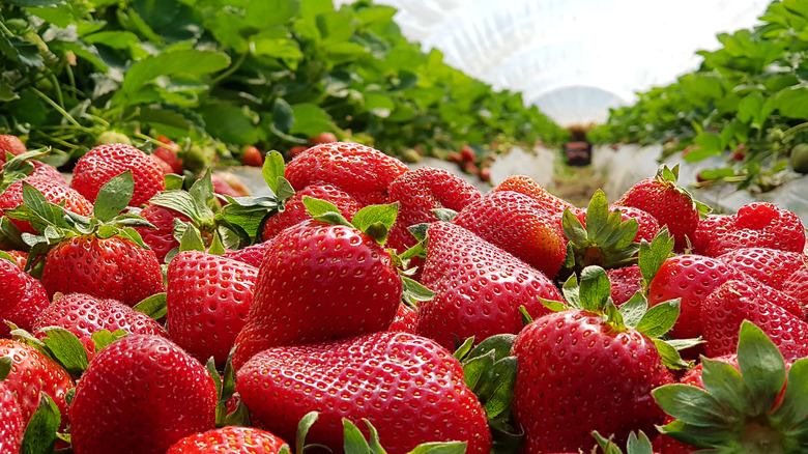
* **the strawberry at <588, 368> distance to camera:** 27cm.
* **estimated width of the strawberry at <588, 368>:** 4cm.
* **dist the strawberry at <588, 368> to the green strawberry calyx at <627, 313>:** 3cm.
